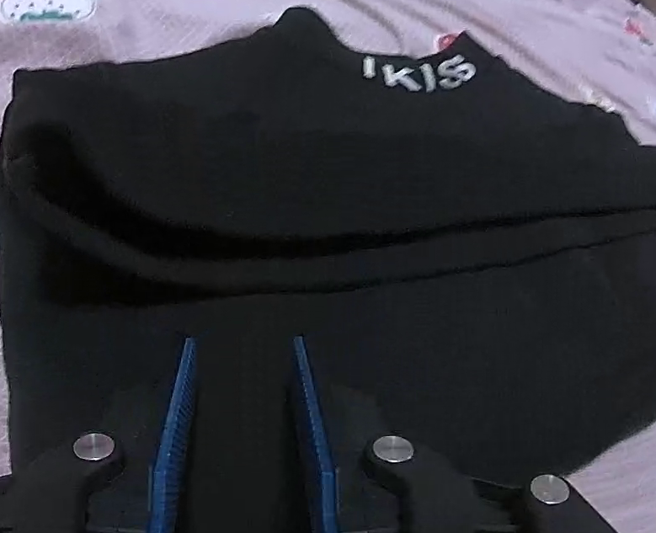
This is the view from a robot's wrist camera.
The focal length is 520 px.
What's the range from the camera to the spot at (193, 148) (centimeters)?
Somewhere near 19.1cm.

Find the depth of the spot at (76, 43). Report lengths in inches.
Depth: 8.6in.

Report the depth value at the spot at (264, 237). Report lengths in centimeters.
It's about 17.7cm away.

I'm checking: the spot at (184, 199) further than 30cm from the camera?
No

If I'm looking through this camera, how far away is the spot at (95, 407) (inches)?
Around 5.0in.

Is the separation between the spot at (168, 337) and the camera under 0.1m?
No

